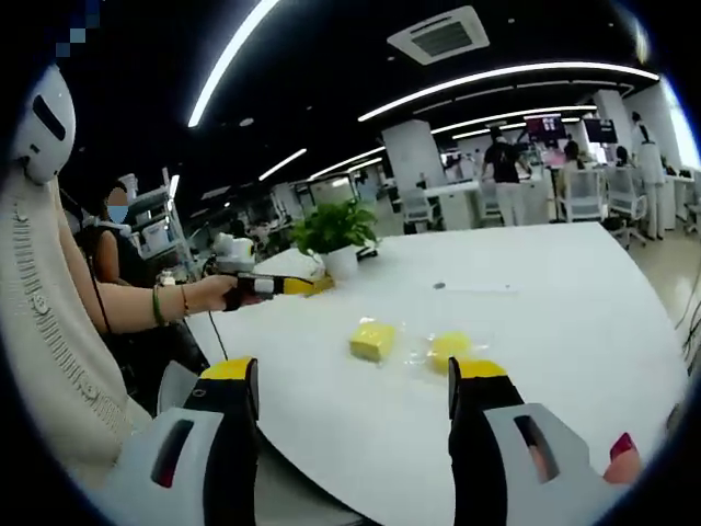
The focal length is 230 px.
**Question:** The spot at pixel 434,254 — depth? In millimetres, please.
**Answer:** 936 millimetres.

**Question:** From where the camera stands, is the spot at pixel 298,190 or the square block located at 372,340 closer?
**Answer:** The square block located at 372,340.

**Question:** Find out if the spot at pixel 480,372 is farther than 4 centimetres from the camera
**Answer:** Yes.

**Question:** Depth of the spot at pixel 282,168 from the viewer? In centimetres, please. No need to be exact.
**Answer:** 550 centimetres.

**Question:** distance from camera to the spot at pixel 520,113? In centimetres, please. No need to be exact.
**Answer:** 401 centimetres.

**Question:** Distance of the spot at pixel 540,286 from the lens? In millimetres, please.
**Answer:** 460 millimetres.

